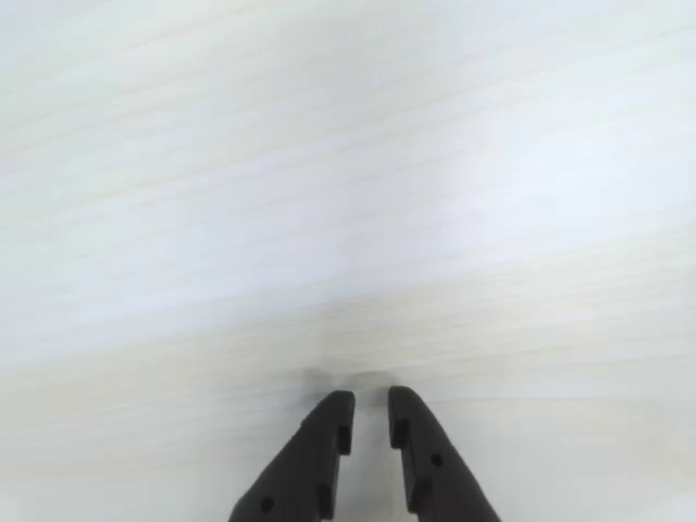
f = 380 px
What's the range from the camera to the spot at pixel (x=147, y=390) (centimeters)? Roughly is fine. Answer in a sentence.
Relative to the camera, the spot at pixel (x=147, y=390) sits at a depth of 15 cm.
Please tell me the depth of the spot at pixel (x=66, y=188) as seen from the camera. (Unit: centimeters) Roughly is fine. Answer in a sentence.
The camera is separated from the spot at pixel (x=66, y=188) by 15 cm.
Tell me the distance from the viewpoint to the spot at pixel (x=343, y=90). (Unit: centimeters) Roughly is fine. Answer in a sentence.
The range from the camera to the spot at pixel (x=343, y=90) is 13 cm.
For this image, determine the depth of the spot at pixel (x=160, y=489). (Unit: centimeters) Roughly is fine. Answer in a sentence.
Along the camera's viewing axis, the spot at pixel (x=160, y=489) is 15 cm out.
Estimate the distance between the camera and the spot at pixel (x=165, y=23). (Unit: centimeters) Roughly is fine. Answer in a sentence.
Along the camera's viewing axis, the spot at pixel (x=165, y=23) is 14 cm out.
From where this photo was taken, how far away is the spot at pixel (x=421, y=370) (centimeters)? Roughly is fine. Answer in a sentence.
The spot at pixel (x=421, y=370) sits 13 cm from the camera.
